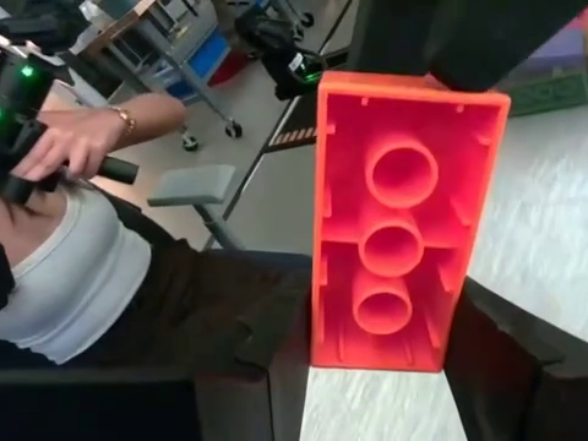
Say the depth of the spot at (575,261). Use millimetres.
Approx. 249 mm
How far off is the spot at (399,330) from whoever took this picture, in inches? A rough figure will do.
Approx. 4 in
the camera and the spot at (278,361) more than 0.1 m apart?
No
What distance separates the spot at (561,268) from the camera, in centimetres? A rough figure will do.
Approx. 25 cm
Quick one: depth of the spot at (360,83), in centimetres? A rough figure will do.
Approx. 7 cm
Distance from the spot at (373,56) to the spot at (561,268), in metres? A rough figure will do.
Approx. 0.24 m
